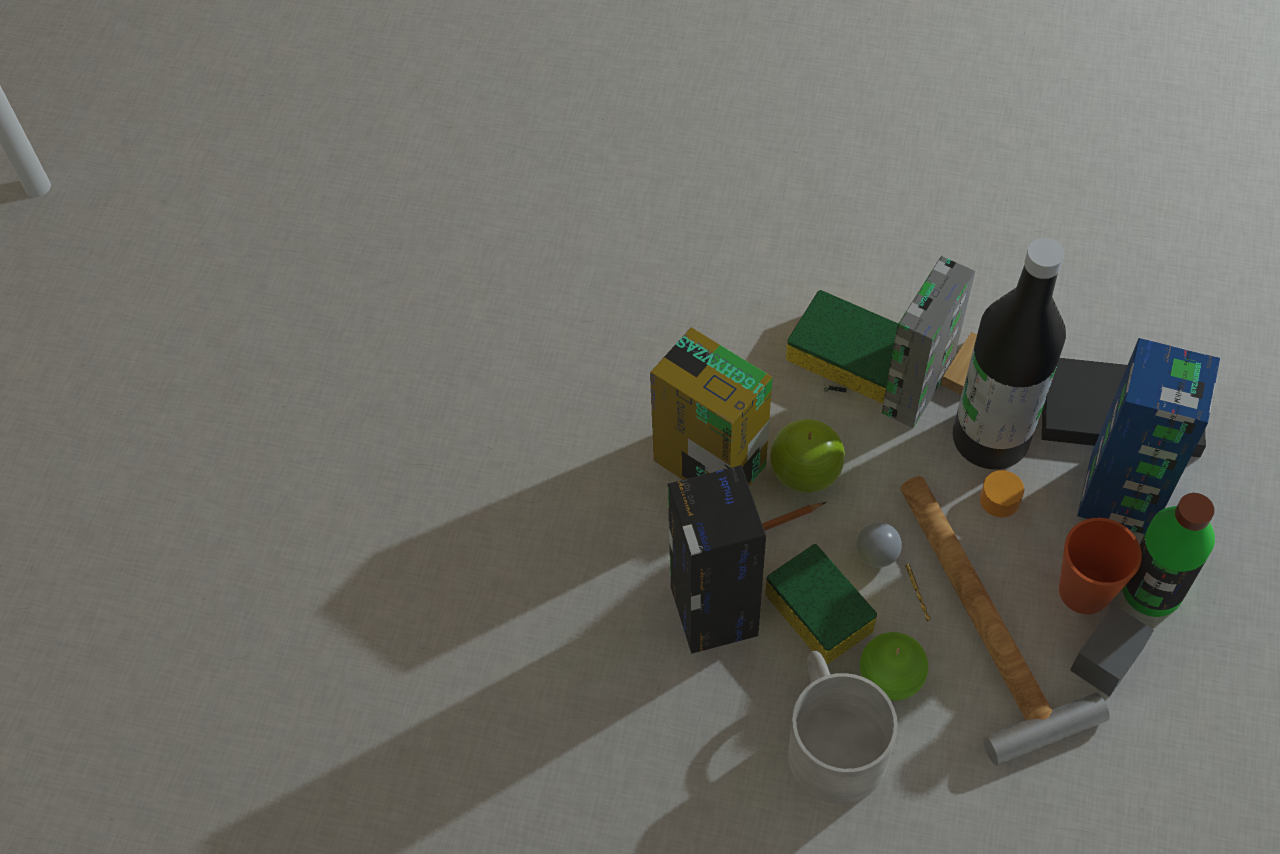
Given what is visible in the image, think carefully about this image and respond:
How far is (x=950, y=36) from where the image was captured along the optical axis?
1.932 meters

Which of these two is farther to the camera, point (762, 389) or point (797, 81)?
point (797, 81)

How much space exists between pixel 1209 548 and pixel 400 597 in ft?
2.404

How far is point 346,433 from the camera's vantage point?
5.519 ft

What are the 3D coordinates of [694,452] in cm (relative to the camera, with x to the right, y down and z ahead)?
(5.1, 2.4, 158.0)

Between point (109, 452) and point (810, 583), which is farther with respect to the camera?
point (109, 452)

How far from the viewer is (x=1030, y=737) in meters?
1.474

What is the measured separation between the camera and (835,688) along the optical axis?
4.825 ft

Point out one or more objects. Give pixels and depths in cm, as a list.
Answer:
- bottle (1012,365): 148.5 cm

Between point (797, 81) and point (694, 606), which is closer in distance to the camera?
point (694, 606)

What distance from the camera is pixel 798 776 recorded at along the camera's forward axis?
1473 millimetres

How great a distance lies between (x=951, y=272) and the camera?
1569 millimetres

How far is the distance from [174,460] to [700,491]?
1.896ft

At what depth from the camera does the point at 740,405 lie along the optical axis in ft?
4.908

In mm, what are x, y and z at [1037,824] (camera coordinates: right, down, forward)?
(344, 344, 1460)

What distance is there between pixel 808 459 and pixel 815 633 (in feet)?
0.555

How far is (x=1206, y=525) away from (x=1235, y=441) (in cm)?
24.8

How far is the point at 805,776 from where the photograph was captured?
1454 millimetres
